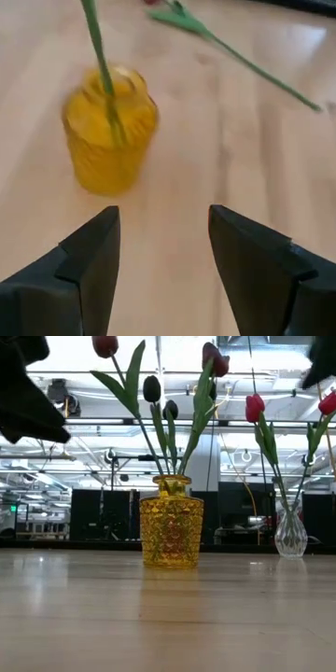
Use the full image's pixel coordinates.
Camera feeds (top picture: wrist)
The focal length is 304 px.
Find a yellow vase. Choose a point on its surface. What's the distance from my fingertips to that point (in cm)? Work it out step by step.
Where the fingertips would meet: pixel (163, 223), depth ≈ 11.0 cm
Yellow vase: pixel (107, 131), depth ≈ 20.4 cm
Forward = object depth − fingertip depth = 20.4 − 11.0 = 9.4 cm
Right of the fingertips ≈ -2.8 cm
Down from the fingertips ≈ -4.6 cm
Straight-line distance = √(forward² + right² + down²) = √(9.4² + (-2.8)² + (-4.6)²) = 10.8 cm
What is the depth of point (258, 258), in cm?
7.1
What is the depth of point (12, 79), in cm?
34.3
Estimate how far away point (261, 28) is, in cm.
48.6
